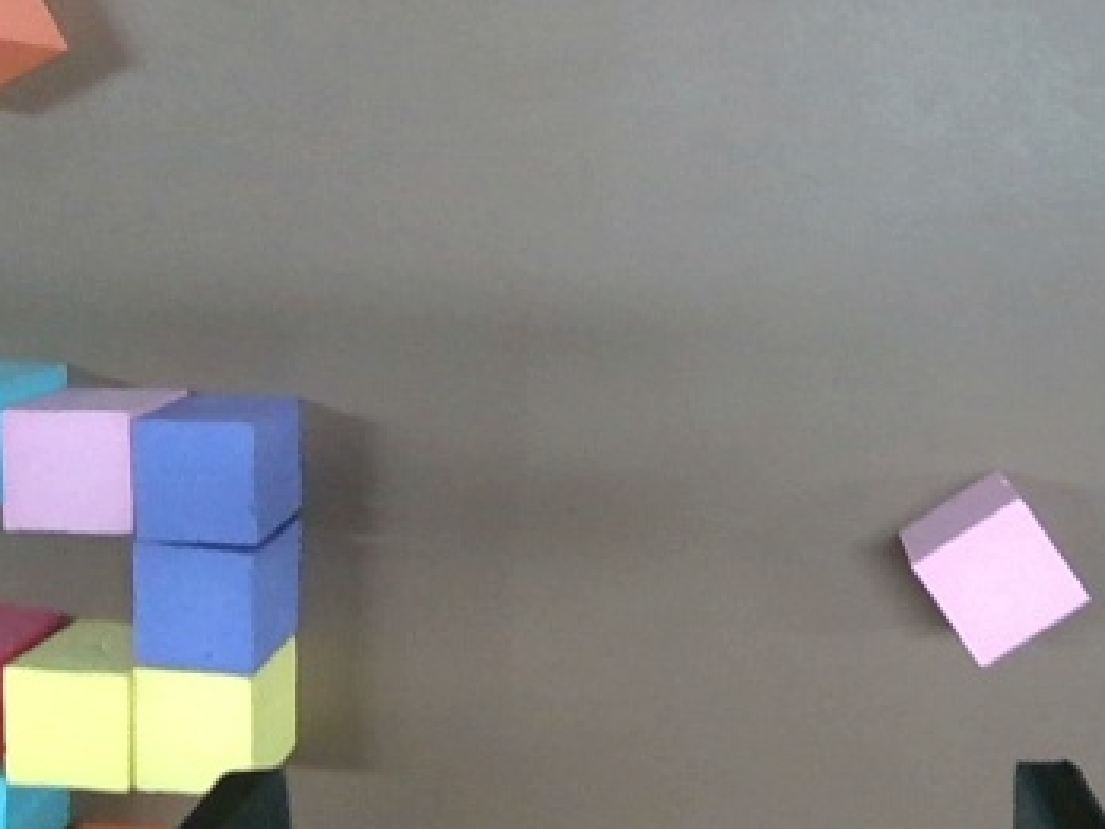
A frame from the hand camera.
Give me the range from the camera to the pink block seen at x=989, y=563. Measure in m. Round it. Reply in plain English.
Relative to the camera, the pink block seen at x=989, y=563 sits at a depth of 0.56 meters.

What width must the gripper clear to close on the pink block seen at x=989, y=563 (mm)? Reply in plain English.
To fit around the pink block seen at x=989, y=563, the fingers should spread 58 millimeters.

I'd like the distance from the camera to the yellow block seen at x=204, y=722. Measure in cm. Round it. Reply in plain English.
The depth of the yellow block seen at x=204, y=722 is 59 centimeters.

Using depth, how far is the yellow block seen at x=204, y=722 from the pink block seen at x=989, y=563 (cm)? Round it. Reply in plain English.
The real-world distance between the yellow block seen at x=204, y=722 and the pink block seen at x=989, y=563 is approximately 38 centimeters.

